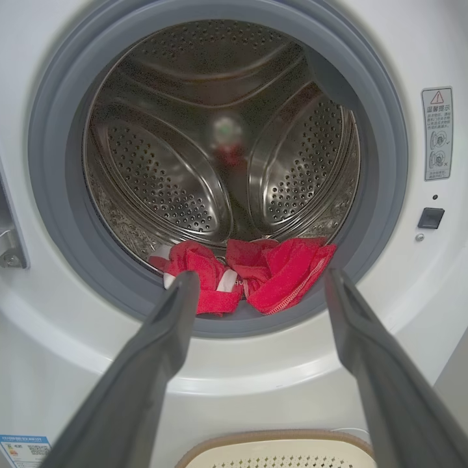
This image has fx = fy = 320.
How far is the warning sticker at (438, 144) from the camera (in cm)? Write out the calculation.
Real size ≈ 8.1 cm
Opposite edges: (436, 88), (440, 179)
Size in pixels = √((440 − 436)² + (179 − 88)²) = 91 px
Distance from the camera = focal length × real size / size in pixels = 320 × 8.1 / 91 = 28.5 cm
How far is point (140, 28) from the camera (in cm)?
21.6
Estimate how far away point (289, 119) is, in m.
0.58
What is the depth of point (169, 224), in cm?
69.8
